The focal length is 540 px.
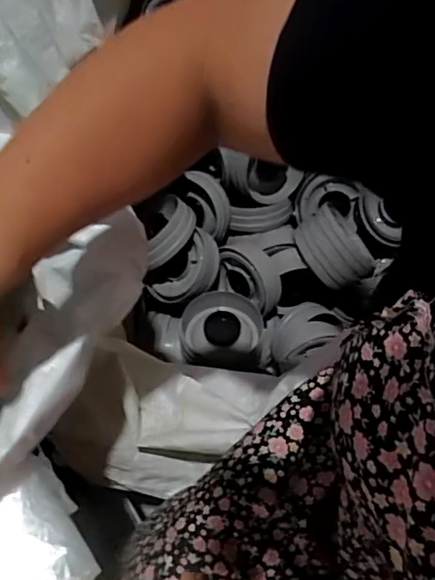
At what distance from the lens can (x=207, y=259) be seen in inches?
41.70

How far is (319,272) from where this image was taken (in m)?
1.045

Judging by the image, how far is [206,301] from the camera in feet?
3.406

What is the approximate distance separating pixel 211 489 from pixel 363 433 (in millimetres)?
244

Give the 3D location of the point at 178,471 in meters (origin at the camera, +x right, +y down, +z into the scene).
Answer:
(-0.054, 0.252, 0.725)

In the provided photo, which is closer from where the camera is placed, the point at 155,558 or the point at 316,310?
the point at 155,558

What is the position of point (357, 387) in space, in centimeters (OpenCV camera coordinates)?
(8.0, 5.6, 30.3)

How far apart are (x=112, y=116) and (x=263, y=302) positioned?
29.51 inches

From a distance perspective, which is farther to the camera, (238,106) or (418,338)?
(238,106)

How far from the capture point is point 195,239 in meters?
1.054

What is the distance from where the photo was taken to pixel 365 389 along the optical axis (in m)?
0.297

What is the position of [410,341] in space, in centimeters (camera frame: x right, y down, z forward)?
(9.9, 2.7, 27.3)

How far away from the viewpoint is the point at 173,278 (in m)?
1.076

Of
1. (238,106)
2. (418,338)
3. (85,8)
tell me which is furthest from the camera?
(85,8)

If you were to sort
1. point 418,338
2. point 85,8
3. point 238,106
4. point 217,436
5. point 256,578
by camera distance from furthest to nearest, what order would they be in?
1. point 85,8
2. point 217,436
3. point 256,578
4. point 238,106
5. point 418,338

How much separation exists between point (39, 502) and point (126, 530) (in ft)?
1.667

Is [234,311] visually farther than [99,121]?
Yes

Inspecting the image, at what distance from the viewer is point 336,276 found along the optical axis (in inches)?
40.91

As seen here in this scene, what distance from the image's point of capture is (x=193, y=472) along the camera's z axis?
732mm

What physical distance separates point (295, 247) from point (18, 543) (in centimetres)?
74.6

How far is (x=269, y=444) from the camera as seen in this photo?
0.487 m

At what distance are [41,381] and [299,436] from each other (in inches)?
9.27

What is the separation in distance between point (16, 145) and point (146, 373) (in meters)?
0.478
